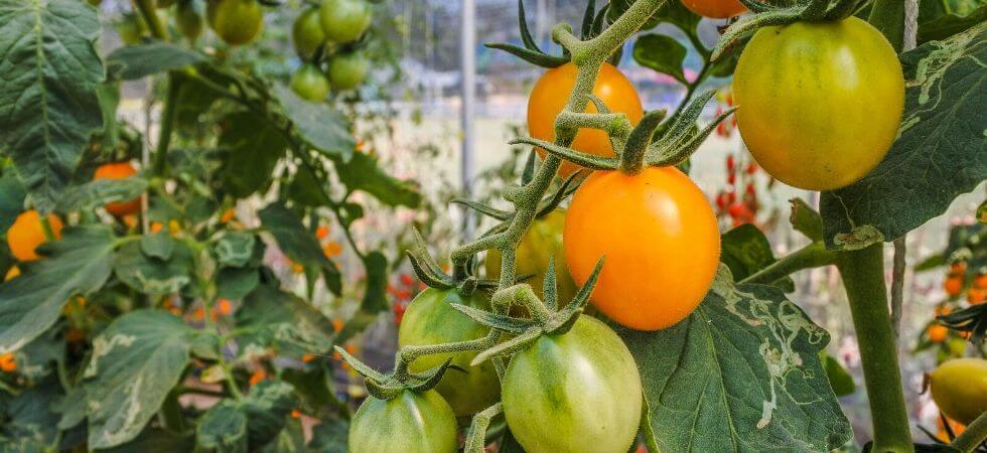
1. Along the viewing direction, how far away is the green leaf at (133, 373)?
Options: 20.6 inches | 87.4 inches | 54.0 inches | 33.4 inches
20.6 inches
2. Give me the range from the camera to the green tomato at (448, 330).
Options: 12.0 inches | 49.9 inches | 24.4 inches
12.0 inches
3. Give the 3D distance separating the point at (76, 123) and the tomato plant branch at (794, 264).
Options: 15.9 inches | 10.5 inches | 24.0 inches | 36.2 inches
10.5 inches
